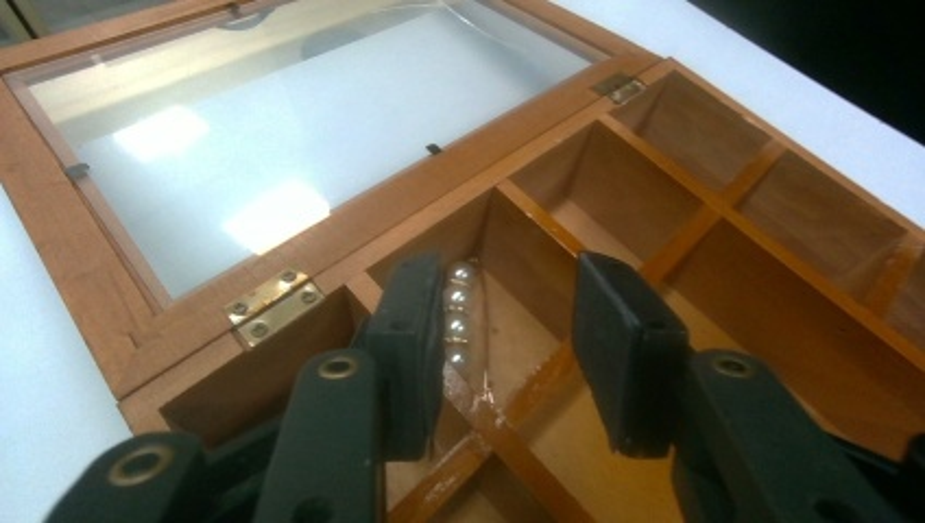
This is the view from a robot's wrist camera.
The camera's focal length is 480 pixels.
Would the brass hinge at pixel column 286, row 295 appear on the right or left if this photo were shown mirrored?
right
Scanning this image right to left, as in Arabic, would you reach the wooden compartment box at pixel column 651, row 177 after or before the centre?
before
